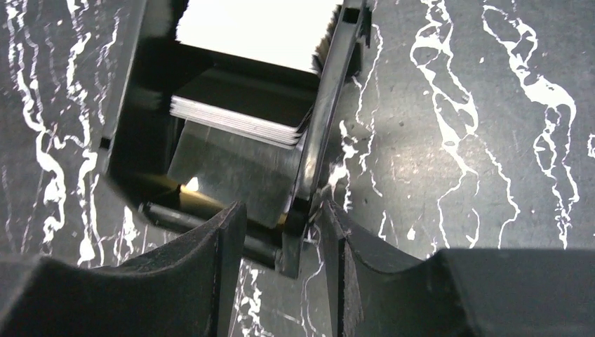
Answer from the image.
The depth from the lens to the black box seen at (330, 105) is 141mm.
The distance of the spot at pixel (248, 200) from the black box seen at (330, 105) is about 88mm.
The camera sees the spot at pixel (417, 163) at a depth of 205mm.
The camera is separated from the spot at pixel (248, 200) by 197mm.
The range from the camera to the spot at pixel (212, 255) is 87mm.
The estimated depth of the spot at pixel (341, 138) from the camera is 216mm.
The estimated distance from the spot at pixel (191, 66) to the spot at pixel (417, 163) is 164mm.
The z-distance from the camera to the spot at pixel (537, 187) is 191mm.
